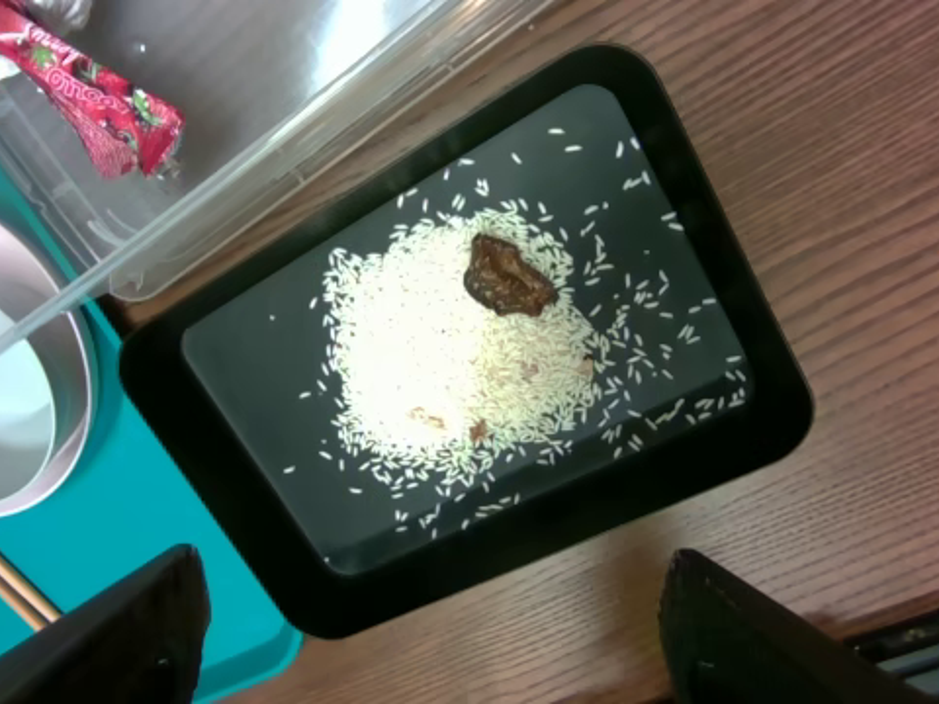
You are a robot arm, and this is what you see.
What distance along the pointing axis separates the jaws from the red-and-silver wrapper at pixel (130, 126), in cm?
19.8 centimeters
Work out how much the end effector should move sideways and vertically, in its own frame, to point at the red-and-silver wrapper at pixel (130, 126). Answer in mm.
Left 123 millimeters, up 47 millimeters
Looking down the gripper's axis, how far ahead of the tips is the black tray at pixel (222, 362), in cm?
23.0 centimeters
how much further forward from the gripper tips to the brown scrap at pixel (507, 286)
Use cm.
18.6 centimeters
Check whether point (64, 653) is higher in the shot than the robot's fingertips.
No
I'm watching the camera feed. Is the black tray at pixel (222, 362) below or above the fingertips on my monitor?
Above
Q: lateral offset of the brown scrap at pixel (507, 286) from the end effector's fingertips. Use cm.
Right 3.1 centimeters
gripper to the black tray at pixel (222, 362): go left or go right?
Left
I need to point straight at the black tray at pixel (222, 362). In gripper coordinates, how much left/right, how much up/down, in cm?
Left 11.2 centimeters, down 7.4 centimeters
